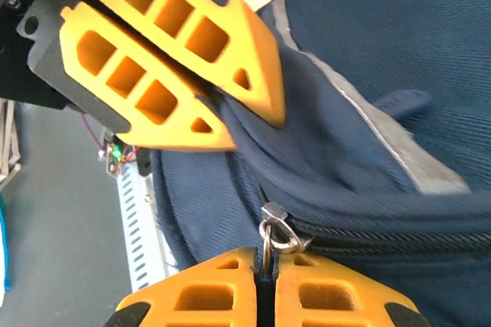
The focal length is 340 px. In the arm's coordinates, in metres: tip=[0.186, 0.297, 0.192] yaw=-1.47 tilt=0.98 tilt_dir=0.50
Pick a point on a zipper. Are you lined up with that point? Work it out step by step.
Zipper: at (303, 234)
Where the gripper would land if lowered straight down: (401, 276)
Offset right in the picture ~ 0.014 m (as if seen from straight overhead; perspective puts the point's pixel left of the landing spot)
Offset up in the picture ~ 0.007 m
Picture right, in the arm's axes = (cos(yaw), sin(yaw)) = (cos(-1.47), sin(-1.47)) = (0.101, -0.995)
Picture up, in the arm's axes = (-sin(yaw), cos(yaw)) = (0.995, 0.101)
Move = offset right * picture right + offset up * picture up = 0.014 * (0.101, -0.995) + 0.007 * (0.995, 0.101) = (0.008, -0.013) m
New position = tip + move = (0.186, 0.297) + (0.008, -0.013) = (0.194, 0.284) m
Length of the move = sqrt(0.008**2 + (-0.013)**2) = 0.015 m
Lined up (within 0.02 m)? 0.015 < 0.02, so yes
